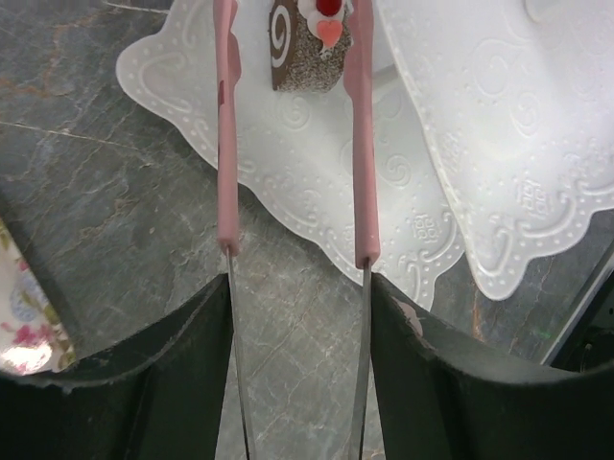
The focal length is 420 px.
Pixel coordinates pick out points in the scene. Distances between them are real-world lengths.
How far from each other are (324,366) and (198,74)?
0.202 metres

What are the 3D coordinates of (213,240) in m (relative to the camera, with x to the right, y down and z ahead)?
(-0.057, 0.006, 0.252)

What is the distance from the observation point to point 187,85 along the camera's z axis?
234 millimetres

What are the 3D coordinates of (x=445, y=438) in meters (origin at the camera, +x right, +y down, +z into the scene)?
(0.022, 0.033, 0.065)

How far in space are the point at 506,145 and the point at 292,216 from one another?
0.124m

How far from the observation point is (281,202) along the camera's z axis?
0.824ft

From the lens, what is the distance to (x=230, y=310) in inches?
5.37

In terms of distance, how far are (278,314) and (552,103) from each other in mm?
189

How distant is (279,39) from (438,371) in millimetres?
230

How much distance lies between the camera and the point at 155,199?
0.238 m

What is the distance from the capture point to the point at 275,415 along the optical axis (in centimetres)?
26.7

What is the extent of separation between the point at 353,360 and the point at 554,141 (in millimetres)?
186

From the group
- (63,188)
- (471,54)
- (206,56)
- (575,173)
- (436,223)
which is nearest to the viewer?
(471,54)

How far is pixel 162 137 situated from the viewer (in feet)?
0.788

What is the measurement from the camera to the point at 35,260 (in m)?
0.214

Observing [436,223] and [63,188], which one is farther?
[436,223]

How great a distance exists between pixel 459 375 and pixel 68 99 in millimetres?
237

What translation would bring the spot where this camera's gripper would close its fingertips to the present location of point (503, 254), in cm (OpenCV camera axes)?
(7.8, -1.0, 1.1)

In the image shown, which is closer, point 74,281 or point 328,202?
point 74,281

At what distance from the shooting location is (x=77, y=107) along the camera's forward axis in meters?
0.222

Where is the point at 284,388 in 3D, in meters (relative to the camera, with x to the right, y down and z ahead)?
(-0.015, 0.104, 0.270)

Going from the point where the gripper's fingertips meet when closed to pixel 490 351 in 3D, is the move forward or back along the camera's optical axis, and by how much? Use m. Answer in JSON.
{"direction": "back", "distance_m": 0.068}

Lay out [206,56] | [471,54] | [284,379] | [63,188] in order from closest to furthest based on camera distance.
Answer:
[471,54] < [63,188] < [206,56] < [284,379]

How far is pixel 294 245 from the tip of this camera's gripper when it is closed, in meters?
0.124

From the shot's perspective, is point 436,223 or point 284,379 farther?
point 436,223

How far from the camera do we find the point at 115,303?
0.229 metres

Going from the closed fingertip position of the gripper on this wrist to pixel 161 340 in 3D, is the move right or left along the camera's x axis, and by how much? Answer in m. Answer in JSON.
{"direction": "left", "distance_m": 0.028}
